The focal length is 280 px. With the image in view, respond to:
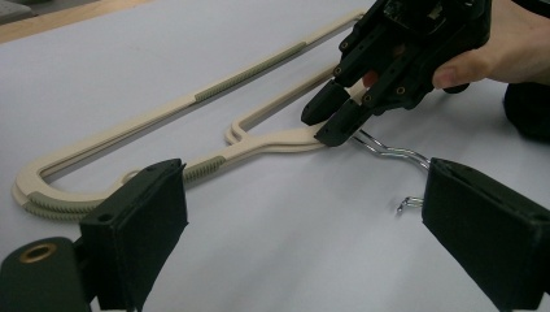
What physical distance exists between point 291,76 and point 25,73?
0.257 meters

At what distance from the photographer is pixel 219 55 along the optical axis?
12.10 inches

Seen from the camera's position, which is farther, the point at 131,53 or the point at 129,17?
the point at 129,17

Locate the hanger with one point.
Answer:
(273, 138)

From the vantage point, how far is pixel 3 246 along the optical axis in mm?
164

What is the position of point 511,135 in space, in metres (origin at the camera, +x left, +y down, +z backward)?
(-0.213, -0.018, -0.252)

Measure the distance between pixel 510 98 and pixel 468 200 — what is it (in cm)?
25.9

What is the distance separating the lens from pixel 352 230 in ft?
0.605

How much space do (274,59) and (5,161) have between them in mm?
246

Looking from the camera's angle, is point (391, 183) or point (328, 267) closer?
point (328, 267)

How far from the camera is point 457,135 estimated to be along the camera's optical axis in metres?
0.248

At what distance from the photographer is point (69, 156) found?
20.6 cm

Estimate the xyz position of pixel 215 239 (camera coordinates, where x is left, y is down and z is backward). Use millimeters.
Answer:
(37, 52, -175)

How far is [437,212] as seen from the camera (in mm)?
89

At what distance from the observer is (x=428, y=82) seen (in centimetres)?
17.8

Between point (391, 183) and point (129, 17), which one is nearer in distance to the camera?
point (391, 183)

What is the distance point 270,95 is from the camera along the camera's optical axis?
10.60 inches

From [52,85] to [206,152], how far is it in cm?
17.1
